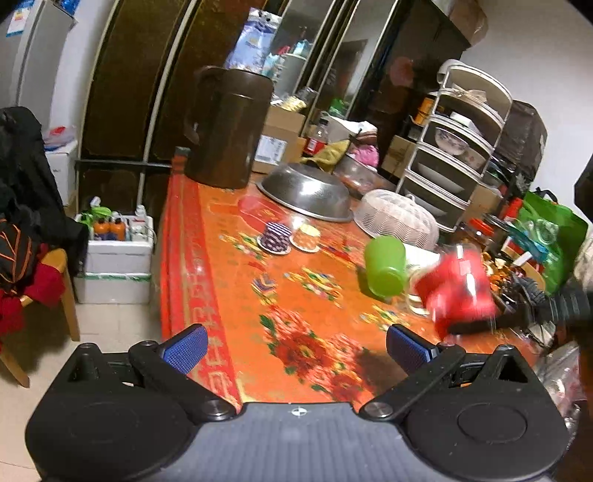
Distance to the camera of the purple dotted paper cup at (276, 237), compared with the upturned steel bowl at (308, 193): closer.
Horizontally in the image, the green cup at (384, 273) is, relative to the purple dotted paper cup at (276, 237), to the right.
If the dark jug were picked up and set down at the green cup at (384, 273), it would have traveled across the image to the right.
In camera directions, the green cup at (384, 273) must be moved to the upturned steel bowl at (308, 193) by 9.8 centimetres to the left, 16.9 centimetres up and 22.6 centimetres forward.
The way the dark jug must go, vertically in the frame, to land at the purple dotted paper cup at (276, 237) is down.
